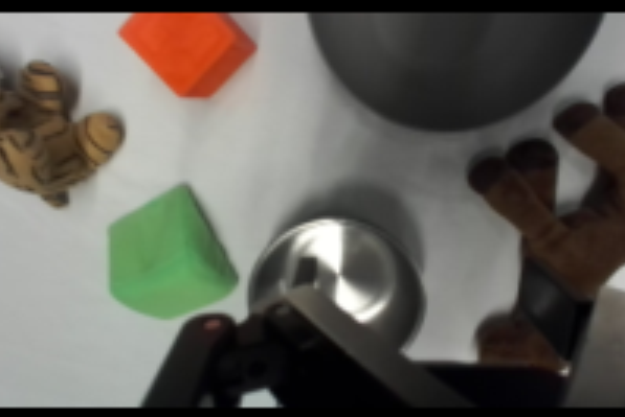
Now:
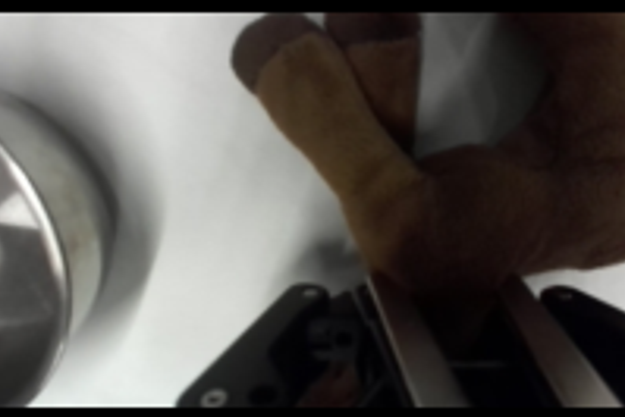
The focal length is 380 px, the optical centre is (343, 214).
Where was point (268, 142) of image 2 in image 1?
[474, 218]
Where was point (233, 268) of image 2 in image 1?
[459, 279]
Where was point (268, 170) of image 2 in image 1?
[475, 230]
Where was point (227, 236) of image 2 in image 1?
[455, 264]
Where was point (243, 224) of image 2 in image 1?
[463, 257]
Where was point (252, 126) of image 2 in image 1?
[467, 212]
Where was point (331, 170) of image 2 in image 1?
[523, 232]
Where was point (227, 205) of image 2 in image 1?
[455, 249]
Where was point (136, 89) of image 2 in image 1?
[413, 204]
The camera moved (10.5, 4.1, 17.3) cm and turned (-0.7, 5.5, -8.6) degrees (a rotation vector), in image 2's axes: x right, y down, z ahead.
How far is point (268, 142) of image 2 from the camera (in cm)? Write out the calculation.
In image 1: (474, 218)
Lens distortion: small
With the camera's turn undone = (474, 218) rotated by (0.7, -5.5, 8.6) degrees = (433, 230)
Parallax in x = 433 - 268 = 165 px
Pixels from centre = 433 - 343 = 90 px
Depth = (focal length * move right - pixels from centre * move ahead) / parallax = (380 * 10.5 - 90 * 17.3) / 165 = (3990 - 1557) / 165 = 2433 / 165 = 14.7 cm
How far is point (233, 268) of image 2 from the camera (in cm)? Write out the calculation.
In image 1: (459, 279)
Lens distortion: small
With the camera's turn undone = (459, 279) rotated by (0.7, -5.5, 8.6) degrees = (410, 286)
Parallax in x = 410 - 233 = 177 px
Pixels from centre = 410 - 343 = 67 px
Depth = (focal length * move right - pixels from centre * move ahead) / parallax = (380 * 10.5 - 67 * 17.3) / 177 = (3990 - 1159.1) / 177 = 2830.9 / 177 = 16.0 cm
